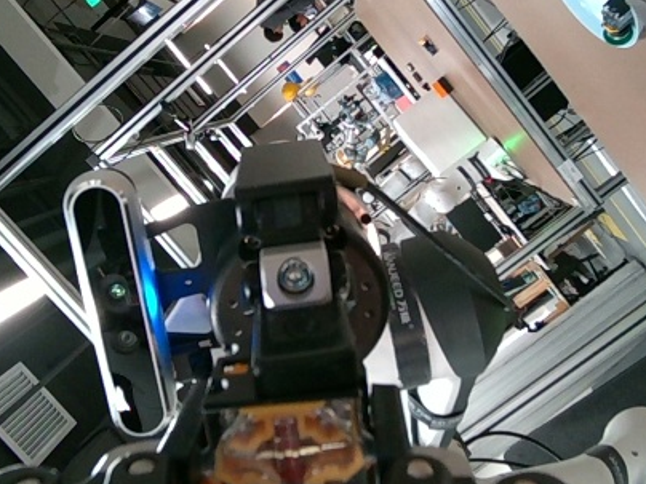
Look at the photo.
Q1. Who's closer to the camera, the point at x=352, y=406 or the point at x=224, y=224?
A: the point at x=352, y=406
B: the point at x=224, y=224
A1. A

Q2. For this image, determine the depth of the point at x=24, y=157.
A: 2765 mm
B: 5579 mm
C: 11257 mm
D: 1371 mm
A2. D

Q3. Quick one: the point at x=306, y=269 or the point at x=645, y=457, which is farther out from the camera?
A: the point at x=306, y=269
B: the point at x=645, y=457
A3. B

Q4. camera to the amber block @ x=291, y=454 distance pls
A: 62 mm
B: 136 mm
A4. B

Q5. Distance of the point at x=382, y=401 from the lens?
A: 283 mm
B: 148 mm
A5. B

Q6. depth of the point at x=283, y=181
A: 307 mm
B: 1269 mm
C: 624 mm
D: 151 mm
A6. D

